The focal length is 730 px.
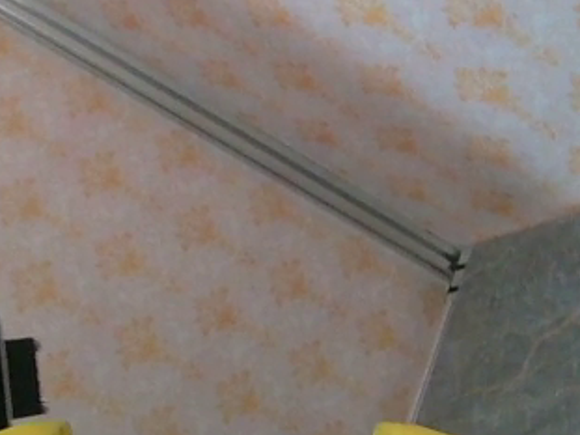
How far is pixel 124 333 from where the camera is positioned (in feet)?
2.501

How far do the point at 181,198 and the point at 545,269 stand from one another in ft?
1.251

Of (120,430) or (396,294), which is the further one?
(396,294)

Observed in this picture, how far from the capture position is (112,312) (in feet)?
2.498

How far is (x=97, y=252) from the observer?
76.7 centimetres

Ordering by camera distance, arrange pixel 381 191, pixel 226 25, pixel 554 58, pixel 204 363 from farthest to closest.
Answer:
1. pixel 381 191
2. pixel 204 363
3. pixel 226 25
4. pixel 554 58

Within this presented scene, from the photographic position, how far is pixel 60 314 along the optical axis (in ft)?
2.427

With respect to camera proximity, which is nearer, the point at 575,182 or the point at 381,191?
the point at 575,182

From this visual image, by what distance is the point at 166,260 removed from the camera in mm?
795

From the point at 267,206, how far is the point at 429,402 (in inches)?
10.87

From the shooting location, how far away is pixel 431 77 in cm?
63.8

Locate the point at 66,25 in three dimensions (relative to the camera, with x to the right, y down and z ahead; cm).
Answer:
(-24.8, -21.3, 77.9)

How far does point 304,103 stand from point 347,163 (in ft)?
0.355

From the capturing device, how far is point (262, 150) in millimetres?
843

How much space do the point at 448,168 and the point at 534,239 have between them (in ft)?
0.353

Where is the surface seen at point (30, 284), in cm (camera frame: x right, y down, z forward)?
(-26.7, 6.9, 73.4)

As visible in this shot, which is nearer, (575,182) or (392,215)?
(575,182)

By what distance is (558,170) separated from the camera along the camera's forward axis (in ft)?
2.247

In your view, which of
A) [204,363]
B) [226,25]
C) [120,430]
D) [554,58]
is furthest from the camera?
[204,363]

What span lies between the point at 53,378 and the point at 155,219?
0.650 feet

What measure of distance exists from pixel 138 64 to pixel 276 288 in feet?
0.977

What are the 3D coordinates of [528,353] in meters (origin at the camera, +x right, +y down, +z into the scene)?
(0.206, 0.118, 0.662)

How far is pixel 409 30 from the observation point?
0.597 meters
